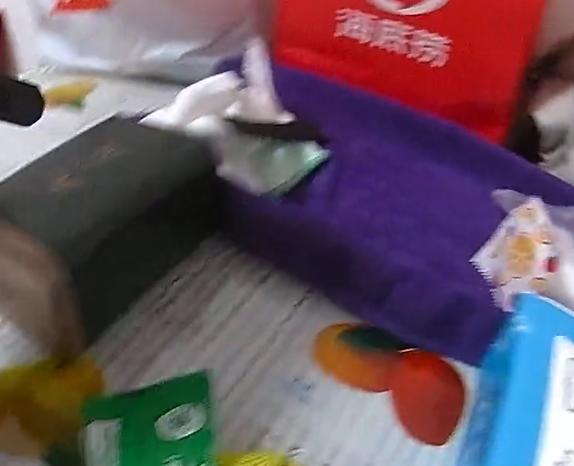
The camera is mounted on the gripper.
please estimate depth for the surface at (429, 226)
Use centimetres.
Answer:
Looks like 32.6 centimetres.
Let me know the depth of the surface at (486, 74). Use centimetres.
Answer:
About 37.1 centimetres from the camera.
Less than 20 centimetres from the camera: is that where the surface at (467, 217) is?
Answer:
No
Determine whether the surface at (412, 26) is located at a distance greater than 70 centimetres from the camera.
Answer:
No
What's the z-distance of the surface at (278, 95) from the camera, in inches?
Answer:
About 17.0 inches from the camera.
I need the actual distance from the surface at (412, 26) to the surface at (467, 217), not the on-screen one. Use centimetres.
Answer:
It's about 16.7 centimetres.
